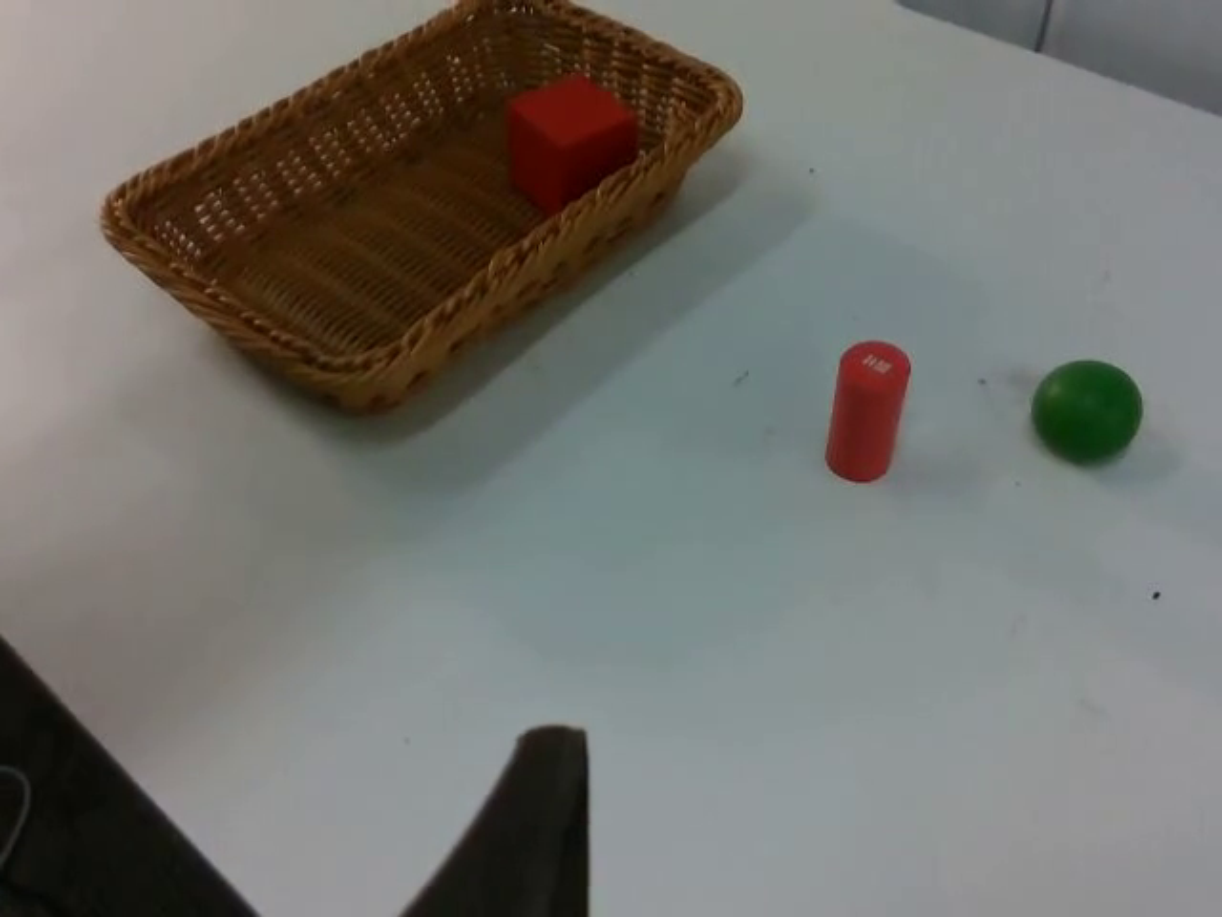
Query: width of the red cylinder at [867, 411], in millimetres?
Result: 29 mm
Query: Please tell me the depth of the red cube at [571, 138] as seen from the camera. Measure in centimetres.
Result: 58 cm
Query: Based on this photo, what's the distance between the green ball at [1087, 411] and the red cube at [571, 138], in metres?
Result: 0.28 m
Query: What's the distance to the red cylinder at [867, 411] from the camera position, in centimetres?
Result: 48 cm
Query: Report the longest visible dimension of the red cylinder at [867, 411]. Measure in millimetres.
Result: 65 mm
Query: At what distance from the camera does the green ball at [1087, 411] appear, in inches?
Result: 19 in
